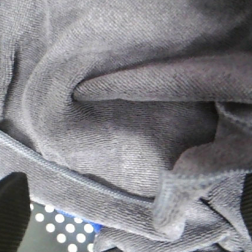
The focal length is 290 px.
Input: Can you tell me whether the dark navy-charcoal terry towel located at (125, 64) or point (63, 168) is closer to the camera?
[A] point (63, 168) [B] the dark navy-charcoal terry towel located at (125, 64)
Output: [B] the dark navy-charcoal terry towel located at (125, 64)
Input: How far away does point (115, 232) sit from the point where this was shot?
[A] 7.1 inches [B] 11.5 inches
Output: [A] 7.1 inches
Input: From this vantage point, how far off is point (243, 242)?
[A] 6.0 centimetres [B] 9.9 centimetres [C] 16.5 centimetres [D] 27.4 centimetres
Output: [C] 16.5 centimetres
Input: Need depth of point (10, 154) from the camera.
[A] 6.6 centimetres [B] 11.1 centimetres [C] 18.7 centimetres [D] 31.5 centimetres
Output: [C] 18.7 centimetres
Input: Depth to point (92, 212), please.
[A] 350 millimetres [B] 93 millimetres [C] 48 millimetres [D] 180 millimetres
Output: [D] 180 millimetres
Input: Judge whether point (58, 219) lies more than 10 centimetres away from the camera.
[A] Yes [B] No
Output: [A] Yes
